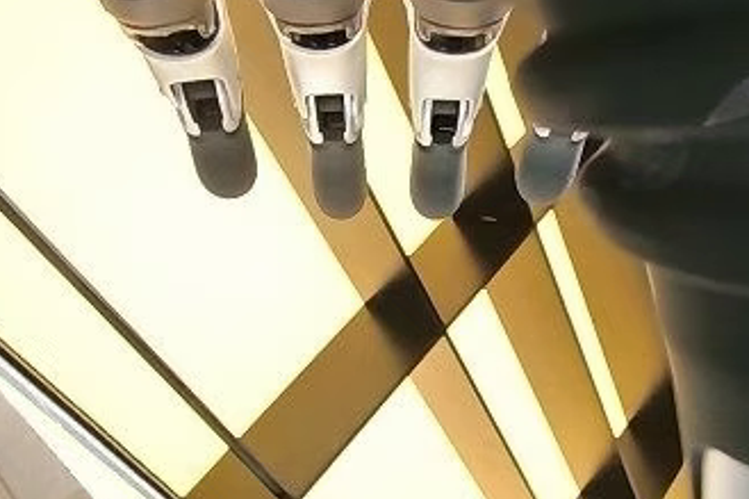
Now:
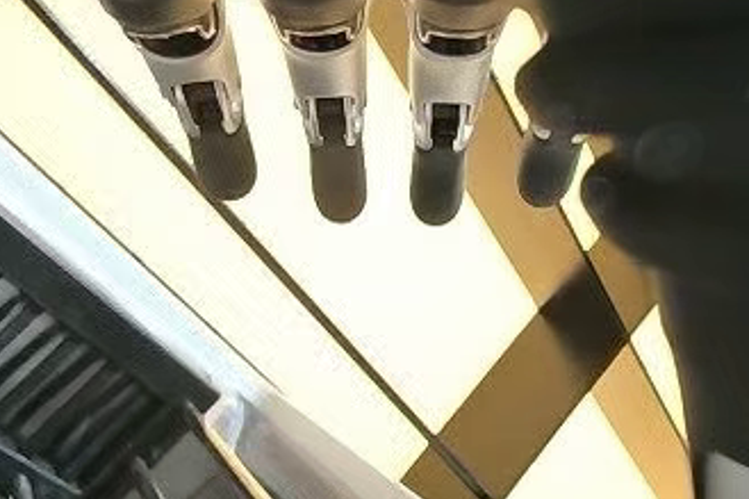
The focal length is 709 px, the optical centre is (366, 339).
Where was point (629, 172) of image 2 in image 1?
on the gripper
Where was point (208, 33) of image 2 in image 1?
on the gripper
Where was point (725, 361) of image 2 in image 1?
on the gripper
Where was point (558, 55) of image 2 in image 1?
on the gripper
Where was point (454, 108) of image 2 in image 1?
on the gripper
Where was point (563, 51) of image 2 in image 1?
on the gripper
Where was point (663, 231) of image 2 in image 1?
on the gripper
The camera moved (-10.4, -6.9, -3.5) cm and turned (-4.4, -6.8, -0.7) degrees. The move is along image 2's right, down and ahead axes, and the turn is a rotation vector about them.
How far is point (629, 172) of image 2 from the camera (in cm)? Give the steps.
Match in image 1: it moves with the camera, so can't triangulate
Depth ~ 6.1 cm
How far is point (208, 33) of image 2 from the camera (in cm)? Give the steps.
Match in image 1: it moves with the camera, so can't triangulate
Depth ~ 12.4 cm
